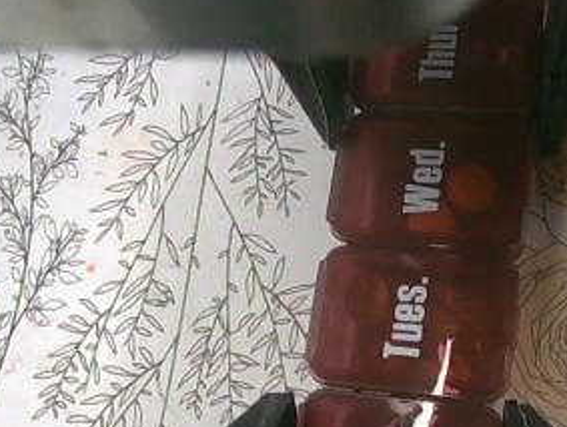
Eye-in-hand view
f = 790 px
Seen from the camera, which is farther off, pixel x=83, y=77 or pixel x=205, y=359? Tell me briefly.
Of pixel x=83, y=77 and pixel x=205, y=359, the one farther from the camera is pixel x=83, y=77.
Seen from the camera, which is farther off, pixel x=203, y=203 or pixel x=457, y=363? Tell me briefly.
Of pixel x=203, y=203 and pixel x=457, y=363, the one farther from the camera is pixel x=203, y=203.
Seen from the camera, which is farther off, pixel x=145, y=203 or pixel x=345, y=403? Tell me briefly.
Of pixel x=145, y=203 and pixel x=345, y=403, the one farther from the camera is pixel x=145, y=203.
What depth would a depth sensor at the camera report for pixel x=19, y=405, in millimetres? Tell me briefly.
Pixel x=19, y=405 is at a depth of 194 mm.
